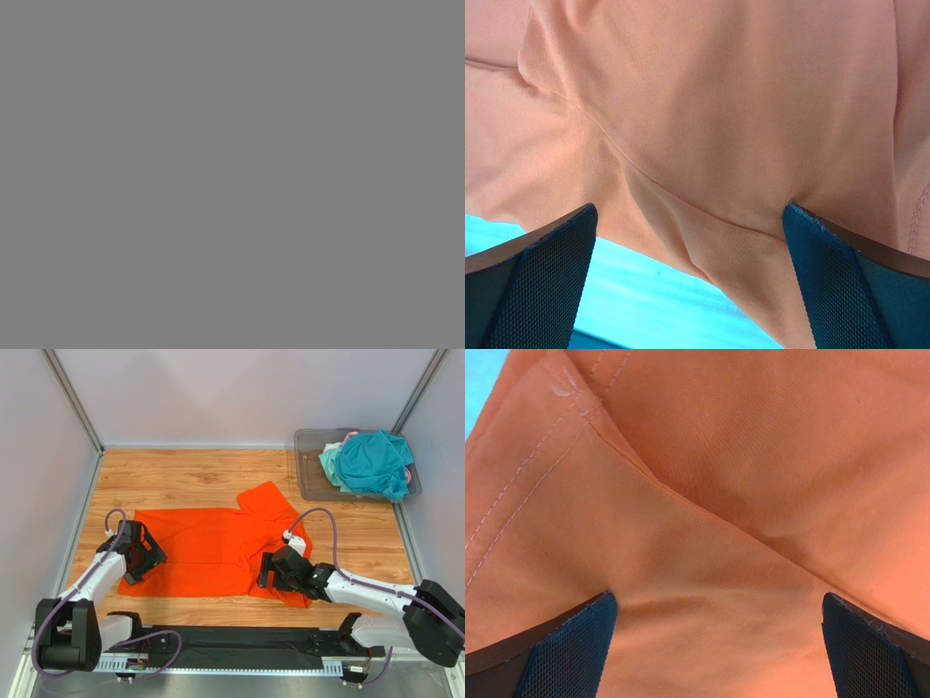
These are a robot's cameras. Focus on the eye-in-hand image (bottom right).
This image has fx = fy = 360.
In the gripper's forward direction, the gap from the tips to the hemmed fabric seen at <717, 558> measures 0.013 metres.
